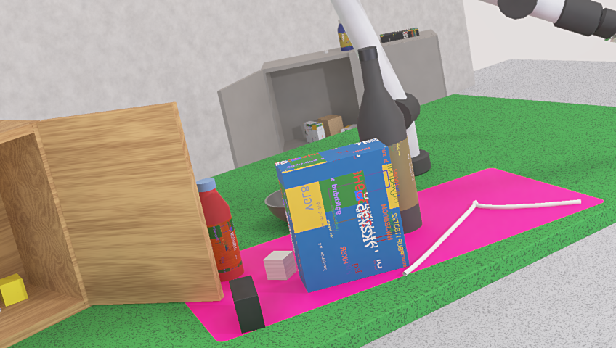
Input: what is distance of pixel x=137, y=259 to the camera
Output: Maybe 131 cm.
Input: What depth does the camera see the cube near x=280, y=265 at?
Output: The cube near x=280, y=265 sits about 131 cm away.
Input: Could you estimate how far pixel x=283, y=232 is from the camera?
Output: Roughly 153 cm.
